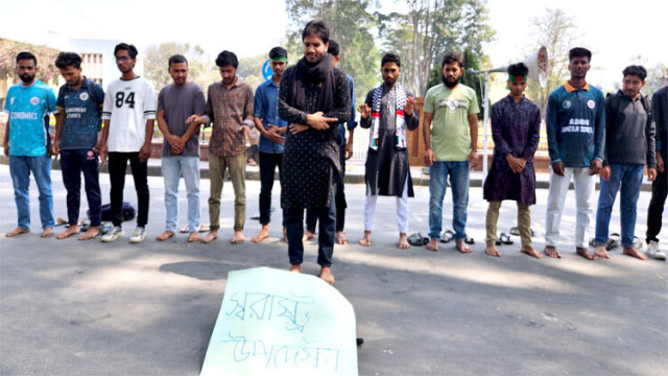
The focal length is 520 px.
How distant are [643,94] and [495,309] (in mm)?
3384

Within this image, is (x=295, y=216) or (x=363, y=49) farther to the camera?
(x=363, y=49)

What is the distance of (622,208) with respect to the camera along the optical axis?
18.3 feet

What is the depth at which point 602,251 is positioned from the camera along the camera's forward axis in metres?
5.46

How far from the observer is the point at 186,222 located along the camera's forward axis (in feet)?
23.1

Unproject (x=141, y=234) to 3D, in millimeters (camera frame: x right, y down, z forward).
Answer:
(-2117, 511, 5684)

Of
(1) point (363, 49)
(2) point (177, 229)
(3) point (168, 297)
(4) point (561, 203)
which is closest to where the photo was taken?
(3) point (168, 297)

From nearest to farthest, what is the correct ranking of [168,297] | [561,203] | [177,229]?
[168,297], [561,203], [177,229]

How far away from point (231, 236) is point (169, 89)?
1800mm

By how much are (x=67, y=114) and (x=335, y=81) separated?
3346 mm

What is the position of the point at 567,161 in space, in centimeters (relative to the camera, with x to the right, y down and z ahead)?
(241, -27, 534)

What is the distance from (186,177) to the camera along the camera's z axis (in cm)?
575

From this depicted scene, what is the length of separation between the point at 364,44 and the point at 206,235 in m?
41.4

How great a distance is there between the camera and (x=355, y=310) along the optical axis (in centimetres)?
366

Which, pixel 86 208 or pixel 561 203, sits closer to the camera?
pixel 561 203

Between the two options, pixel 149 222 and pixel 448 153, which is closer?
pixel 448 153

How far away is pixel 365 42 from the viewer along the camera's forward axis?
44562mm

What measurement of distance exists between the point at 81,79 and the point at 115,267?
241cm

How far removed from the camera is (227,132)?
5.61 meters

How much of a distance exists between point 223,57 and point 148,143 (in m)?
1.22

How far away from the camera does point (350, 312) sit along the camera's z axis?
3.04m

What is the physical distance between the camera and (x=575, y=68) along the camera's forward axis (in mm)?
5266

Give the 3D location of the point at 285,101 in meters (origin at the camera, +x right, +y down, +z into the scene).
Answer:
(-0.39, -0.69, 4.14)
